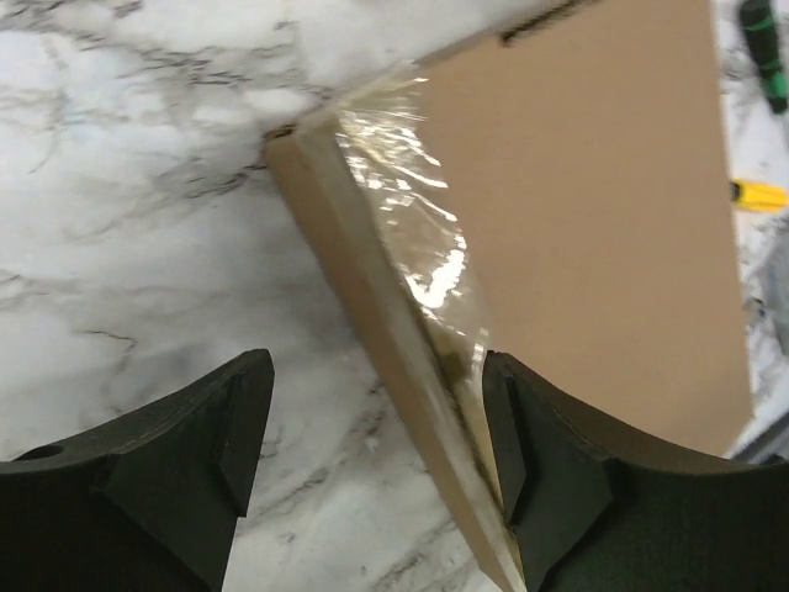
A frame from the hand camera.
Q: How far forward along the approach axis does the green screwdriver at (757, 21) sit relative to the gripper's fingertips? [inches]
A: 10.2 inches
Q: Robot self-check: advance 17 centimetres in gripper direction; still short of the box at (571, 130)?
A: No
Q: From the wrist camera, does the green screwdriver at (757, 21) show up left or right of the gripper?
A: Right
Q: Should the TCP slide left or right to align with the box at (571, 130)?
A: Right
